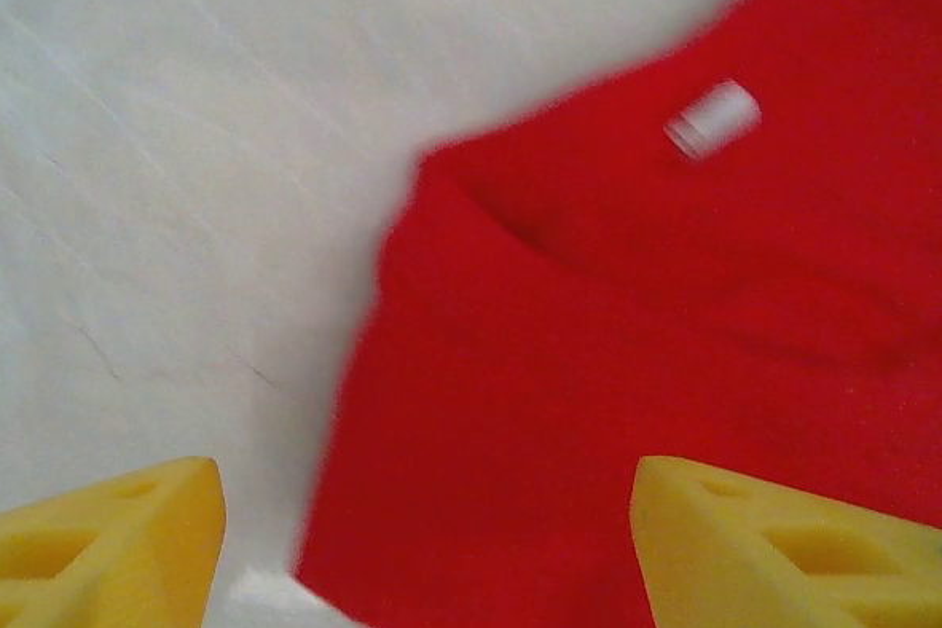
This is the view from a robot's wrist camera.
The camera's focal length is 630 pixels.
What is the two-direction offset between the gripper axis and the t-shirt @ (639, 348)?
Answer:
5.9 centimeters to the right, then 2.5 centimeters down
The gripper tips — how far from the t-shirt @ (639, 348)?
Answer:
9.7 centimeters
